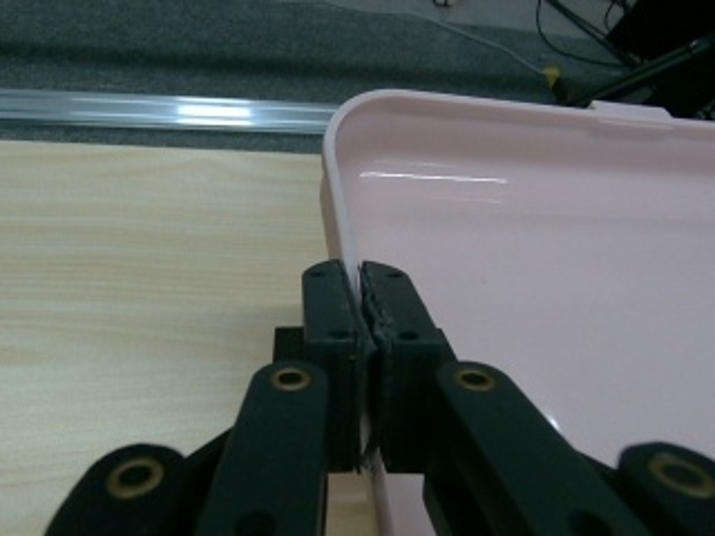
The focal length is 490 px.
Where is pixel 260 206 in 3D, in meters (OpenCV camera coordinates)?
(-0.051, -0.032, 0.251)

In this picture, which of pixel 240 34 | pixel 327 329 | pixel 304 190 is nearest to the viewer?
pixel 327 329

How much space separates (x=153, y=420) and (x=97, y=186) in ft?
0.40

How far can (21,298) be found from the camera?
0.20 m

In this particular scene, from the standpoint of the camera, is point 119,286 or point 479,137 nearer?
point 479,137

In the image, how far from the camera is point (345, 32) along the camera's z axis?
1.30m

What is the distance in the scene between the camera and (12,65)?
0.98 m

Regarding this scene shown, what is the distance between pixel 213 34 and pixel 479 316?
123.1 centimetres

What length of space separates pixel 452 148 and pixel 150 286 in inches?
5.68

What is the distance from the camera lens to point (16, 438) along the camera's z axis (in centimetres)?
17.4

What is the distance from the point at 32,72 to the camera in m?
0.99

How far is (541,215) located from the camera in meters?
0.20

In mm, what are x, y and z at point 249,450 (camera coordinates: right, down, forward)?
(-13, 22, 57)

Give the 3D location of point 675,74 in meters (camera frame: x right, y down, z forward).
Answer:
(0.710, -0.434, 1.151)

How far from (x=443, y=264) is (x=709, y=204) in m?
0.14

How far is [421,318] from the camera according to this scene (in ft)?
0.29

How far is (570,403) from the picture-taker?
0.17m

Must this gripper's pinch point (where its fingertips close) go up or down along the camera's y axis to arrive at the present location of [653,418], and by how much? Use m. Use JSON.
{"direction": "down", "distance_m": 0.042}

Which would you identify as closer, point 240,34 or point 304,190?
point 304,190

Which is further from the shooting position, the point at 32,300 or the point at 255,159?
the point at 255,159

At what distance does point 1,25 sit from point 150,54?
33.5 cm

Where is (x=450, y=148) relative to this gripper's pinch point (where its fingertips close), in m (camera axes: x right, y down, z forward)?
(0.036, -0.053, 0.074)

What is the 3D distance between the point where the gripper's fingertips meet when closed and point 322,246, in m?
0.14

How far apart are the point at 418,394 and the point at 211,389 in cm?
14.6

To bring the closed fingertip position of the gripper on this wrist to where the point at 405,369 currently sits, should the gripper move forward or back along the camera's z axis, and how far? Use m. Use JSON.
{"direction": "back", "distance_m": 0.035}

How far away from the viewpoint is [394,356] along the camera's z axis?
0.08 meters

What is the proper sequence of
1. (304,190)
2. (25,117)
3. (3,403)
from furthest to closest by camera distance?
(25,117) > (304,190) > (3,403)
